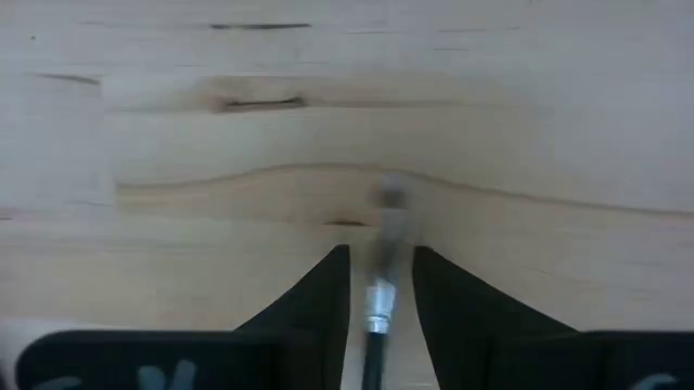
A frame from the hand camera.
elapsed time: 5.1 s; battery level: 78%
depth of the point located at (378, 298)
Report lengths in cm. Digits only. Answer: 11.1
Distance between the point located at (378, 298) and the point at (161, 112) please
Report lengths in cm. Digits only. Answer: 8.7
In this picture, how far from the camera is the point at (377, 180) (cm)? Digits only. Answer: 10.2
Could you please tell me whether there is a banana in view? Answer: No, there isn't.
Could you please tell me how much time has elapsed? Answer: The elapsed time is 5.1 seconds.
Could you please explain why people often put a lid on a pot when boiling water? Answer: A lid keeps heat in, so the water boils sooner.
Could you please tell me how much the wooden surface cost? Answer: I can't tell from the photo.
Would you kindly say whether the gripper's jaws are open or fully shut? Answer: They are open.
